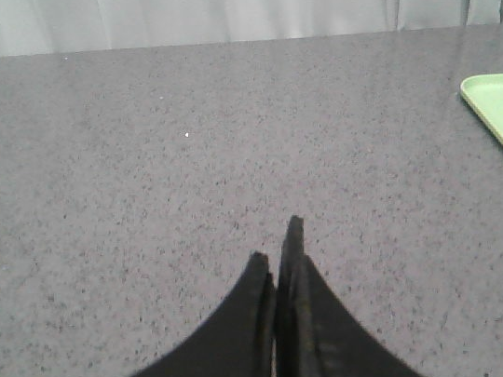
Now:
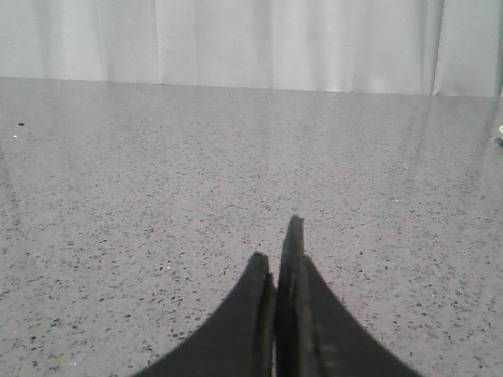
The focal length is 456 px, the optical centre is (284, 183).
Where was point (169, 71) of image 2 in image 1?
[117, 34]
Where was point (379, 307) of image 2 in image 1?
hidden
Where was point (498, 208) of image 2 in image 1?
[456, 193]
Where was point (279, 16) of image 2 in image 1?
out of view
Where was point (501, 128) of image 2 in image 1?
[462, 84]
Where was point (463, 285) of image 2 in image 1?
[420, 302]
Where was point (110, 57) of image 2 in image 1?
[50, 26]
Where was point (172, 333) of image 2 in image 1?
out of view
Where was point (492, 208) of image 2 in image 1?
[450, 194]
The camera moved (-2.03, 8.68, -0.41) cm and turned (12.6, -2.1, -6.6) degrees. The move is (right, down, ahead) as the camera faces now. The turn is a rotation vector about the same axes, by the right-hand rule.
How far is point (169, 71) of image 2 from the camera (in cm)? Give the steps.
In image 1: (117, 34)
Lens distortion: small
With the camera's turn undone = (117, 34) rotated by (-12.6, 2.1, 6.6) degrees = (155, 124)
Shift in y = 124 - 71 = 53 px
Pixels from centre = 124 - 183 = -59 px
Depth = (focal length * move down - pixels from centre * move ahead) / shift = (456 * 8.68 - (-59) * (-0.41)) / 53 = (3958.08 - 24.19) / 53 = 3933.89 / 53 = 74.2 cm
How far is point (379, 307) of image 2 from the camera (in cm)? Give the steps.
In image 1: hidden, so can't triangulate
Estimated depth ~ 24.5 cm
